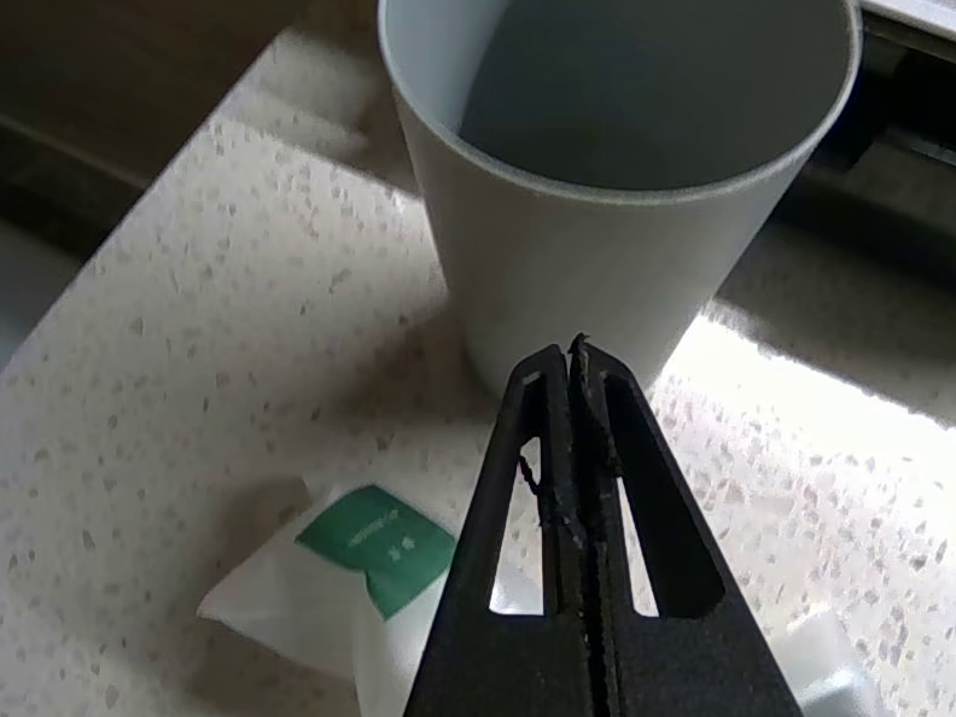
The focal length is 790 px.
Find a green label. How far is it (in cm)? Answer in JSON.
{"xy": [372, 536], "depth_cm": 16.7}
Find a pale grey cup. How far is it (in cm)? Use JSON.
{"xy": [624, 92], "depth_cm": 16.6}
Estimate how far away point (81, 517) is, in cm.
20.7
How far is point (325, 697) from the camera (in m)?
0.191
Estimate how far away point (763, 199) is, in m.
0.120
